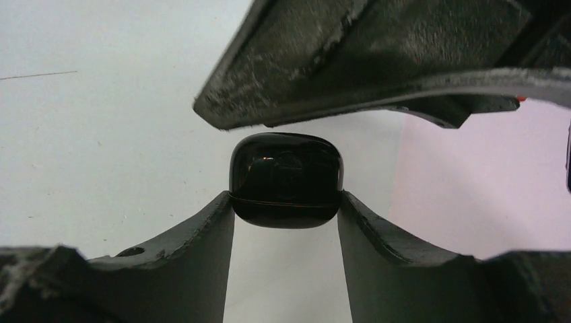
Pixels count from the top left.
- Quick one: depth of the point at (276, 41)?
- Approximately 8.0 cm.
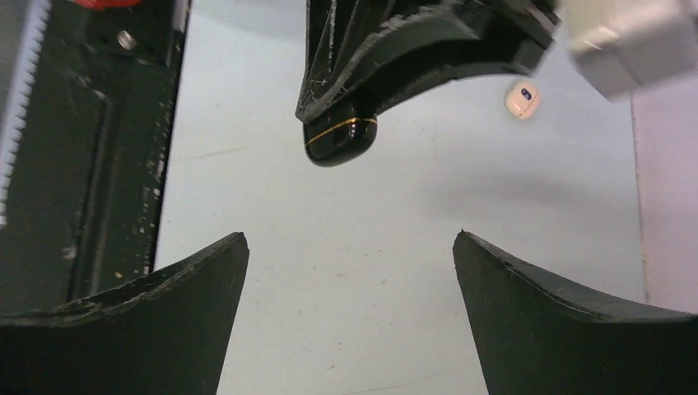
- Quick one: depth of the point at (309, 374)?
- Approximately 37.4 cm.
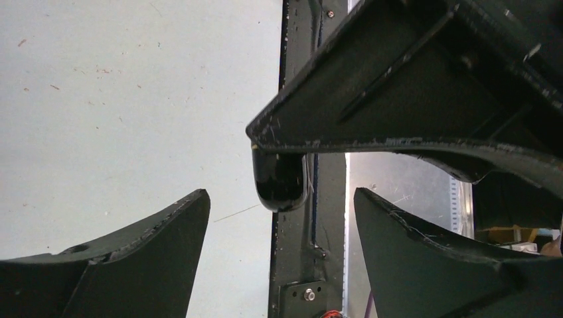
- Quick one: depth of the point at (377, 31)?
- Approximately 9.9 cm.
